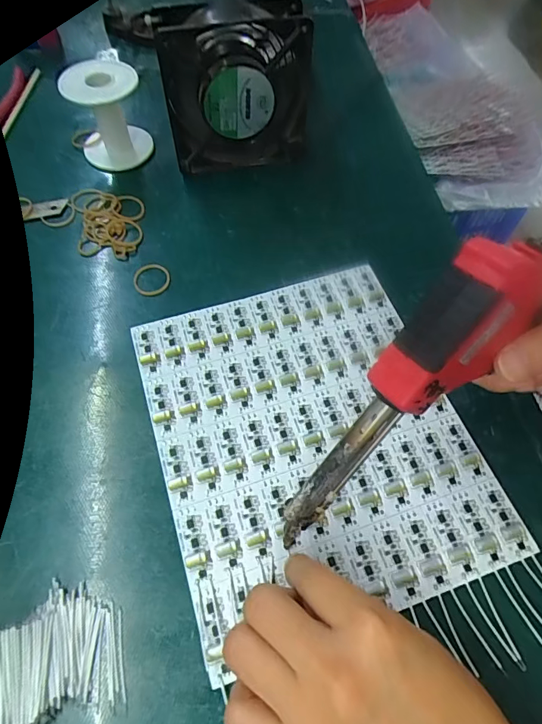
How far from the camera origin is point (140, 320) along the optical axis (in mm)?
334

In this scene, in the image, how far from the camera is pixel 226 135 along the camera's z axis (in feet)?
1.282

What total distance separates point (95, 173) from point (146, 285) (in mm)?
143

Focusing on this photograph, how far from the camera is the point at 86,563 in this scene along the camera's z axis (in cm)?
25.3

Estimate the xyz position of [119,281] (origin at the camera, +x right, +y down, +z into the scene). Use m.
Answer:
(-0.121, -0.064, 0.351)

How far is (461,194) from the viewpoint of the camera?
820 millimetres

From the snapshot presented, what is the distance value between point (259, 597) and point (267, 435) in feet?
0.371

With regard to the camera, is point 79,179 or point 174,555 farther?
point 79,179

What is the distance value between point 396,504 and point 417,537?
21 millimetres

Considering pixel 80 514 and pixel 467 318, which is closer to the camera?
pixel 467 318

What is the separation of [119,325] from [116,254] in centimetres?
7.3

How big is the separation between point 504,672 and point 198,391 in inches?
9.28

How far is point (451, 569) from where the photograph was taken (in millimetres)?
253

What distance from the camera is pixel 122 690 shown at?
22.6 centimetres

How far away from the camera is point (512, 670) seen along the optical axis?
0.227 metres

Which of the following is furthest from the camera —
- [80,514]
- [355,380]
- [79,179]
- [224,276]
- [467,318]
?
[79,179]

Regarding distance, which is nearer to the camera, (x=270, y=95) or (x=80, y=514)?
(x=80, y=514)

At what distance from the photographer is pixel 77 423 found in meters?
0.294

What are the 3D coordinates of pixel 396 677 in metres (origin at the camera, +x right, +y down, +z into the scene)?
(0.046, 0.116, 0.162)

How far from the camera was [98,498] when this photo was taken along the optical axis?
0.272 m

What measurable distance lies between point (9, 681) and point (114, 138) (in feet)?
1.383

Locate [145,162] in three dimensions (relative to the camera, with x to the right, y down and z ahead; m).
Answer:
(-0.122, -0.193, 0.426)

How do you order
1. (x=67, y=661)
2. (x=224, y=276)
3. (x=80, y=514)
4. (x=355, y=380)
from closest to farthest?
1. (x=67, y=661)
2. (x=80, y=514)
3. (x=355, y=380)
4. (x=224, y=276)
